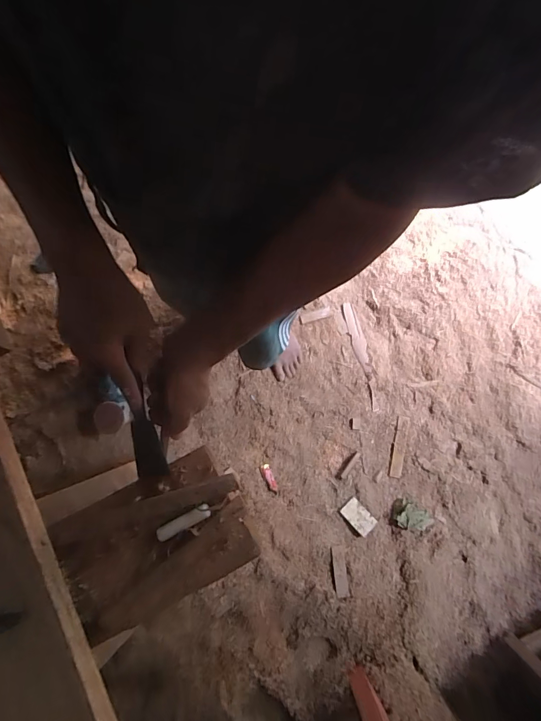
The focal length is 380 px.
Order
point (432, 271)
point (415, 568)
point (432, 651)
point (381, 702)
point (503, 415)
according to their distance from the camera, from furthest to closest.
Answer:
point (432, 271), point (503, 415), point (415, 568), point (432, 651), point (381, 702)

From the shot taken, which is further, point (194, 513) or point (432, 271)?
point (432, 271)

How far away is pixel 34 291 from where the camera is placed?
1299mm

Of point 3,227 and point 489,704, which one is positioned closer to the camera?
point 489,704

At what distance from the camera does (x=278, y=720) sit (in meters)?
0.870

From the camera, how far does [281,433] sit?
46.17 inches

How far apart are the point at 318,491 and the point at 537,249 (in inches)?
42.24

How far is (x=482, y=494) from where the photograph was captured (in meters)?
1.091

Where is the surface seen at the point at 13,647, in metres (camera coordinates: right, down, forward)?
(-0.273, 0.304, 0.405)

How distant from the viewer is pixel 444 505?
3.615ft

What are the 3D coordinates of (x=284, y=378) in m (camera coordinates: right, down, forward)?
(0.045, 0.058, 1.228)

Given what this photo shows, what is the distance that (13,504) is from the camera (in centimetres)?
44.0

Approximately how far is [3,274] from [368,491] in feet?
4.554

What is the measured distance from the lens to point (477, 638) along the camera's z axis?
0.968 m

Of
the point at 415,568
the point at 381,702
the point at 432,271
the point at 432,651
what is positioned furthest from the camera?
the point at 432,271

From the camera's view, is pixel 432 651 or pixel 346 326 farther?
pixel 346 326

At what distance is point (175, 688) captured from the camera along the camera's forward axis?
0.895 meters

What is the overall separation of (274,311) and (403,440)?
3.052 feet

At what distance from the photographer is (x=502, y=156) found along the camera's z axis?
0.245m

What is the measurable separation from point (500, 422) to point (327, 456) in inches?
20.87

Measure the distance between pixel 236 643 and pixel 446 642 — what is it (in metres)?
0.528

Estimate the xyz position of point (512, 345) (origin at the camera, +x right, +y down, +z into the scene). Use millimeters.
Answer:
(763, -47, 1205)

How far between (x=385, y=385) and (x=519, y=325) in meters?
0.465
